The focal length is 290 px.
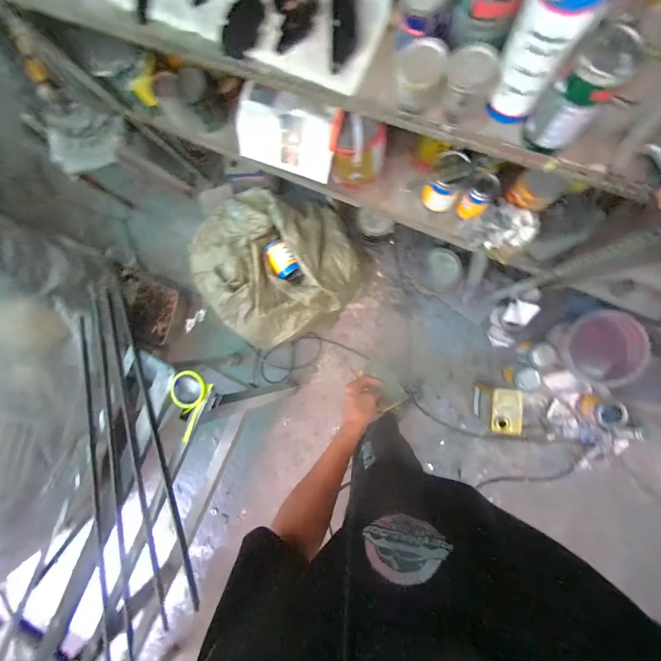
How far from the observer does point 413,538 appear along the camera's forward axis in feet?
0.905

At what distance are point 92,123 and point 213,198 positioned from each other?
0.552 m

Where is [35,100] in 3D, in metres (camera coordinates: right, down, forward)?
(-1.125, -0.876, 1.093)

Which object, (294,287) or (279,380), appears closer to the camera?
(294,287)

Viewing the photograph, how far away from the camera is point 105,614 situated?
742 millimetres

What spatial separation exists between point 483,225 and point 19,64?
1688mm

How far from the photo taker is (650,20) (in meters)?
0.382

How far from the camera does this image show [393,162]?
82.8 centimetres

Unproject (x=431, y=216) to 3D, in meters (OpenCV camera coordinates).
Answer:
(0.303, -0.340, 0.855)

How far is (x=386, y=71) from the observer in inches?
19.52

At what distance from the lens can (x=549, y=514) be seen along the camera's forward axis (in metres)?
1.163

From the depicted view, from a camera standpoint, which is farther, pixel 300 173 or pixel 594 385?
pixel 594 385

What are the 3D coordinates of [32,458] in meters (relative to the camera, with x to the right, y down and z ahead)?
(-1.090, 0.468, 1.047)

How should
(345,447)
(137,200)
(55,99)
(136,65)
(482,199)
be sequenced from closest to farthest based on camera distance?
(345,447)
(482,199)
(136,65)
(55,99)
(137,200)

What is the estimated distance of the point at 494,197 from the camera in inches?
29.92

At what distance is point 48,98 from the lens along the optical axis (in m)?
1.068

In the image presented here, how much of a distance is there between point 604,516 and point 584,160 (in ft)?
4.402

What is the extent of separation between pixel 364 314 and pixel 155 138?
3.711 feet

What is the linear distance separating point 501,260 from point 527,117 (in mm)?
415

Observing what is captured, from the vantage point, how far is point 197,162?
1.318 metres

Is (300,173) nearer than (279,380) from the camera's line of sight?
Yes

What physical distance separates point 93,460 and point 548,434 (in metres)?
1.622

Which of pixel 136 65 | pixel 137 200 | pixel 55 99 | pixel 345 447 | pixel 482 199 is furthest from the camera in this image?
pixel 137 200
